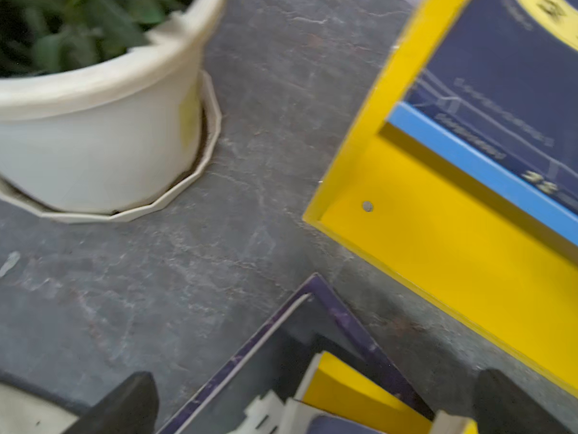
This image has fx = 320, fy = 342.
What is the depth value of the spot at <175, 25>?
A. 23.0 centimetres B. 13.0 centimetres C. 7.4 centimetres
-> B.
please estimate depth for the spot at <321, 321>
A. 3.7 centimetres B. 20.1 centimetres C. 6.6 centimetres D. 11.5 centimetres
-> B.
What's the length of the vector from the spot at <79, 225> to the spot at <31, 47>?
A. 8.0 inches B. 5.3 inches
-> B.
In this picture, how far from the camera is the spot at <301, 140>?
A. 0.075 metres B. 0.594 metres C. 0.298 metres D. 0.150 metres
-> C.
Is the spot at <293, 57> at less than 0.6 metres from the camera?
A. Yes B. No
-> A.
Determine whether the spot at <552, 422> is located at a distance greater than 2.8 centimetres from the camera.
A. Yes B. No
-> A.
